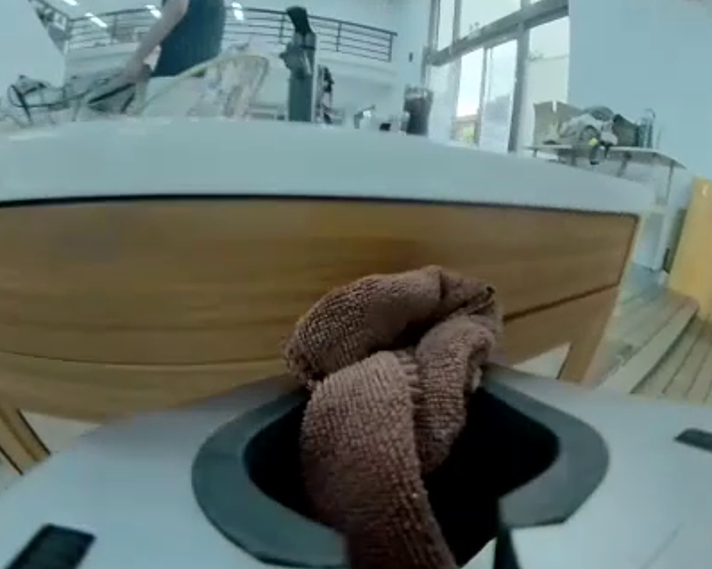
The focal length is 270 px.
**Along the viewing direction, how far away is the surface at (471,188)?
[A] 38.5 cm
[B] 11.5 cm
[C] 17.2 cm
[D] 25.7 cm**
B

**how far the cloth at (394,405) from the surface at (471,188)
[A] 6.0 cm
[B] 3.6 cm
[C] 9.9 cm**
C

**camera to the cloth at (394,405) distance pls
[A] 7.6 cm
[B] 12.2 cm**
A

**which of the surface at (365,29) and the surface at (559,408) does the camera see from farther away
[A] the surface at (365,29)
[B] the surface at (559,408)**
A

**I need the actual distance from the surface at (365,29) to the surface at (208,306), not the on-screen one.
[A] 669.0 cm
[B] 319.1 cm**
A

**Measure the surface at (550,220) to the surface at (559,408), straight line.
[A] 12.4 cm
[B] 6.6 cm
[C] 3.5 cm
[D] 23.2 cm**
A

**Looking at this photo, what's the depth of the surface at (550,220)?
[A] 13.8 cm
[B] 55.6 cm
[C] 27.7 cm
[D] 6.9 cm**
A

